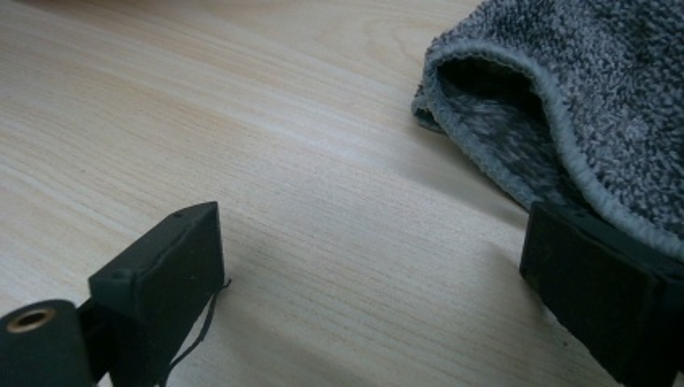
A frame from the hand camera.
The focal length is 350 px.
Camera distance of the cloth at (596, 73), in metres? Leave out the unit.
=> 0.099
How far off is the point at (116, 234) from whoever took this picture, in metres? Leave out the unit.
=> 0.110
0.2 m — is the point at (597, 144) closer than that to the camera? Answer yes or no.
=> yes
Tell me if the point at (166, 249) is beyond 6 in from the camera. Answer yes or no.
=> no
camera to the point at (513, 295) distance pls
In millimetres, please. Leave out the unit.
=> 98
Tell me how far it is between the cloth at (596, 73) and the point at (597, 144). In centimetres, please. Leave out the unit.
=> 2.1
